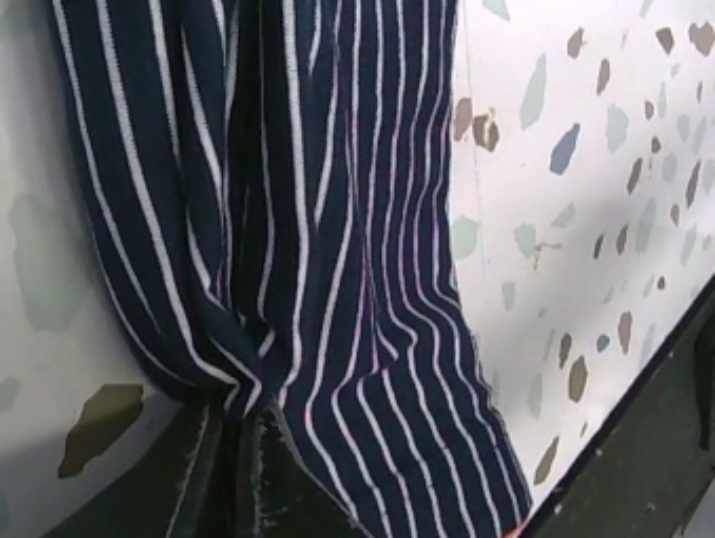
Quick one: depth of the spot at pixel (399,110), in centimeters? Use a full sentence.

The distance from the camera to the spot at pixel (399,110) is 15.8 centimeters.

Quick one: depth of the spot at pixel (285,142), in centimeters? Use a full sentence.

The distance from the camera to the spot at pixel (285,142) is 12.1 centimeters.

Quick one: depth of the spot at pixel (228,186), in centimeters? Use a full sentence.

The distance from the camera to the spot at pixel (228,186) is 12.4 centimeters.

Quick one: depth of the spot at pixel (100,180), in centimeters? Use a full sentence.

The distance from the camera to the spot at pixel (100,180) is 11.1 centimeters.

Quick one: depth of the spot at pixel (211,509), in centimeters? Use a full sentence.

The distance from the camera to the spot at pixel (211,509) is 9.5 centimeters.

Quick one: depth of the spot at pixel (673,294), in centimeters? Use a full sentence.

The distance from the camera to the spot at pixel (673,294) is 36.5 centimeters.

